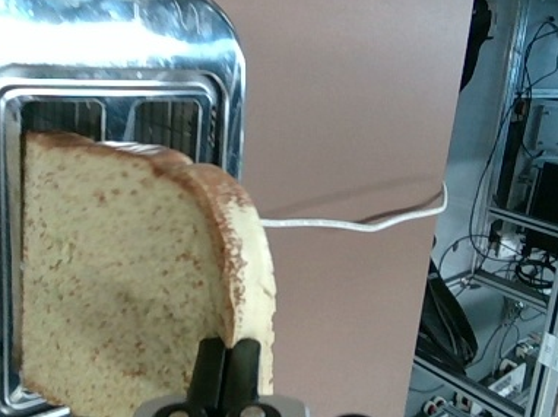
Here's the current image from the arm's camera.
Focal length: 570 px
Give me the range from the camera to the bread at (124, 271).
about 18.5 cm
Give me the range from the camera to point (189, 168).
about 16.9 cm
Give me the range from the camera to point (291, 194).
about 58.6 cm
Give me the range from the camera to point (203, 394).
about 13.1 cm
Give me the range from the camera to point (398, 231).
about 72.7 cm
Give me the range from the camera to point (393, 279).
about 74.9 cm
